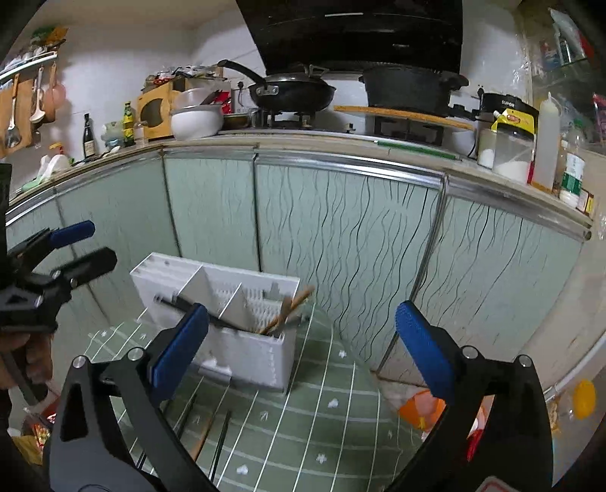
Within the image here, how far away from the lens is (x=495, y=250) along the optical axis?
35.8 cm

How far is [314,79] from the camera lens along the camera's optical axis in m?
0.632

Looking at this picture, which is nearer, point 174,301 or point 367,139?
point 174,301

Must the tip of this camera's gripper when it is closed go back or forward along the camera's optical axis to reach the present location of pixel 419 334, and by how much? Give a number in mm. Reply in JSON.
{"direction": "back", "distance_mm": 43}

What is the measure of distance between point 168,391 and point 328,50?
3.639ft

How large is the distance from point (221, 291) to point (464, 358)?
30.8 cm

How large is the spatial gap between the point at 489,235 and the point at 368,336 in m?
0.442

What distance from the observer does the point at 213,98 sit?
59.1 centimetres

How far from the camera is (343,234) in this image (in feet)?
1.759

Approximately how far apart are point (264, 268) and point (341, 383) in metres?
0.451

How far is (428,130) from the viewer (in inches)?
23.41

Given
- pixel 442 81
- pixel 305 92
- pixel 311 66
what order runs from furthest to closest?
pixel 305 92
pixel 311 66
pixel 442 81

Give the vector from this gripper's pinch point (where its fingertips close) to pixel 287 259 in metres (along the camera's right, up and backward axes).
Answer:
(-0.038, -0.012, -0.522)

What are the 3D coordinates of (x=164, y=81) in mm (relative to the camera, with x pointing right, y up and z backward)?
(-666, 786, -790)

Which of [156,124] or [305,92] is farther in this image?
[156,124]

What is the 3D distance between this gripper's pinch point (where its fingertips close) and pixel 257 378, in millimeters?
228

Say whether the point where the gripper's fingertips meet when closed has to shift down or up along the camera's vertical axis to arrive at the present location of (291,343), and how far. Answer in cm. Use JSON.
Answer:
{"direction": "down", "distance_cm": 9.6}

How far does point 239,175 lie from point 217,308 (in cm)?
39.4

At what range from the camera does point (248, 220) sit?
2.151 feet

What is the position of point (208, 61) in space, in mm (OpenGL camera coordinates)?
(-583, 1149, -1060)

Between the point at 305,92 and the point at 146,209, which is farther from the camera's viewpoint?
the point at 146,209

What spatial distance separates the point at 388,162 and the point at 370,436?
48.0 centimetres

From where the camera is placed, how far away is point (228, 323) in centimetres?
24.0

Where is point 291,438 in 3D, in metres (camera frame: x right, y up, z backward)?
(-0.012, -0.279, -0.243)

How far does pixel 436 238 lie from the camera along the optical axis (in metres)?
0.419

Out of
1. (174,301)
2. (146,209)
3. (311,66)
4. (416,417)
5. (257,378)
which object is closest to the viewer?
(174,301)

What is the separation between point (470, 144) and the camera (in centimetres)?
68.6
